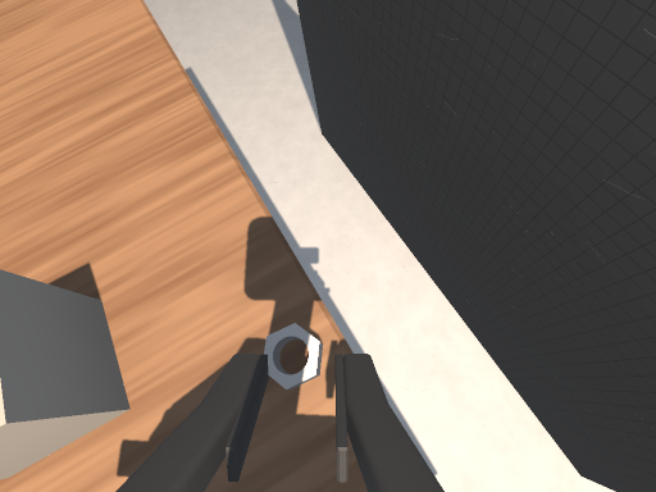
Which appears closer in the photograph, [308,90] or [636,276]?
[636,276]

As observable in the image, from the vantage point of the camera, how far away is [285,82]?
1.308 m

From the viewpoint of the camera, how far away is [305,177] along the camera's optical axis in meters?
1.140

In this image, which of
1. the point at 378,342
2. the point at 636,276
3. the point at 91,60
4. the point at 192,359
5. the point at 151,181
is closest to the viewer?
the point at 192,359

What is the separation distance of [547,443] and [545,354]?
1.105 feet

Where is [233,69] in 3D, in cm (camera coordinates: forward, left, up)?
(136.5, 37.6, 70.3)

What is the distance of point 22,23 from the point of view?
226 mm

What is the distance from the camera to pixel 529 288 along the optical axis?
555 mm

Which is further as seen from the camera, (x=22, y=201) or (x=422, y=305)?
(x=422, y=305)

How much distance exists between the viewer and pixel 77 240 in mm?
158

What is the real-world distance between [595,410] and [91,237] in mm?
749

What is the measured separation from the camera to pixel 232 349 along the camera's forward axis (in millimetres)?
132

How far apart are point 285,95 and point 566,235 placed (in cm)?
112.2

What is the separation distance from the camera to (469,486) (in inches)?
30.81

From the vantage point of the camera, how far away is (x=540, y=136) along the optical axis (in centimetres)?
37.9

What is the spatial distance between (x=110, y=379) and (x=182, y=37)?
173.2cm

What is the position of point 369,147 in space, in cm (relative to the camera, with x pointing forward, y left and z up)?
(85.9, -10.5, 24.6)

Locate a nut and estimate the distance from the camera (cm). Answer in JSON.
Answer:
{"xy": [276, 350], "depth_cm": 12.3}
